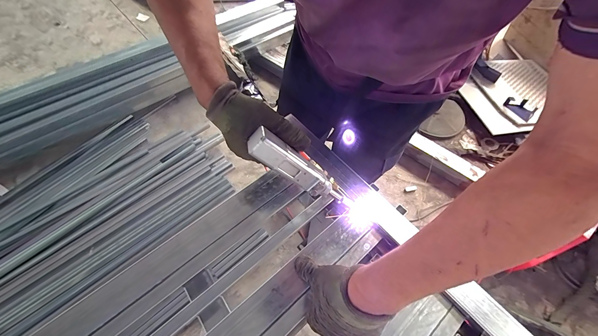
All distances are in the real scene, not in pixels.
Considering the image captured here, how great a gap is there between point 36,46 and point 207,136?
146.6 centimetres

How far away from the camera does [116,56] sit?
1.35 meters

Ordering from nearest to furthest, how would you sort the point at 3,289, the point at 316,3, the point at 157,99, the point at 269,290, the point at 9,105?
the point at 316,3, the point at 269,290, the point at 3,289, the point at 9,105, the point at 157,99

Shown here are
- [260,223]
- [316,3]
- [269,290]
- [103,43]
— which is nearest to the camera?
[316,3]

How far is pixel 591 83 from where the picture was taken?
0.18 meters

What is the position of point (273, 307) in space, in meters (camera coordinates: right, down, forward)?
(-0.039, 0.216, 0.402)

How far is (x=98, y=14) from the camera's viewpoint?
2050mm

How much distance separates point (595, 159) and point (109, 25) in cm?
267.1

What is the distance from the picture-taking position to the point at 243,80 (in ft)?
1.46

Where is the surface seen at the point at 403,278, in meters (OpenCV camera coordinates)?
(0.112, 0.118, 0.278)

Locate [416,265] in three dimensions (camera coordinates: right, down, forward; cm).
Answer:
(12.3, 10.2, 26.9)

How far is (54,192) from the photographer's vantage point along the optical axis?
1217 millimetres

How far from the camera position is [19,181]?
1263 mm

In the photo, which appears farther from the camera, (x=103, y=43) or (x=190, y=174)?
(x=103, y=43)

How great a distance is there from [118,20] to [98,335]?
8.132ft

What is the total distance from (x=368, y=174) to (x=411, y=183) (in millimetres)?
847

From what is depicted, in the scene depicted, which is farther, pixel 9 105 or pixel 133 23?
pixel 133 23

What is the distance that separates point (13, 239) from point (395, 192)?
176.9 centimetres

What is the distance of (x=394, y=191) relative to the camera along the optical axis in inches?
56.61

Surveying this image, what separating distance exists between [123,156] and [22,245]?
0.53 meters

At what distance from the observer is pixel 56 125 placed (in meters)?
1.25

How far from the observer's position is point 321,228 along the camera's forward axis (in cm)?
53.4

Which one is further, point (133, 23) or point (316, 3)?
point (133, 23)
